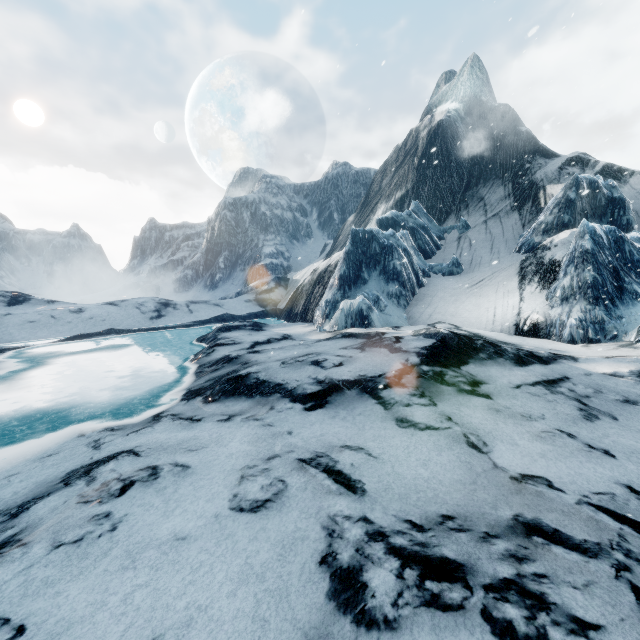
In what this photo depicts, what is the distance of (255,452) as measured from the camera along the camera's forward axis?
19.7ft

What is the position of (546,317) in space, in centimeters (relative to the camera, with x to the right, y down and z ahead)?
(1132, -12, 1600)

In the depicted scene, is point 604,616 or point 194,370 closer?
point 604,616

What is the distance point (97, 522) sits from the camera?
4.21m

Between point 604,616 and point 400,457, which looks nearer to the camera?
point 604,616

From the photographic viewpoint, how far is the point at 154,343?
76.7ft

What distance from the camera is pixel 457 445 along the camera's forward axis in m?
5.86

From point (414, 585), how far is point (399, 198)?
39.2 m

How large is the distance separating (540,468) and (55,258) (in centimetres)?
9834

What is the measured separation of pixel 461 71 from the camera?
46.2 meters

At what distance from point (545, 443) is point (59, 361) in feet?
73.7

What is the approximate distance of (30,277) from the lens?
2746 inches

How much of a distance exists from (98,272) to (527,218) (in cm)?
8937

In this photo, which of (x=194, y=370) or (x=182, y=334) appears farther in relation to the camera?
(x=182, y=334)

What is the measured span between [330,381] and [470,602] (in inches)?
250

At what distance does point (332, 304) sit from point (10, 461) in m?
18.5

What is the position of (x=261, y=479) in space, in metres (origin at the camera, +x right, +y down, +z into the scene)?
(-0.91, 2.49, 4.99)

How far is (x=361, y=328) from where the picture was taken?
776 inches

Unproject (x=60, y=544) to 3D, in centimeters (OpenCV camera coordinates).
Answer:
(-313, 270, 386)

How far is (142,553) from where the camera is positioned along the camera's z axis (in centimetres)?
375

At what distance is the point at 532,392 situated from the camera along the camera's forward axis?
26.2ft

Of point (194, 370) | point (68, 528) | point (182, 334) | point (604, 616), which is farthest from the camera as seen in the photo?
point (182, 334)

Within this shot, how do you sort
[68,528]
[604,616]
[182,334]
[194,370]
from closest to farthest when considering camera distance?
[604,616], [68,528], [194,370], [182,334]
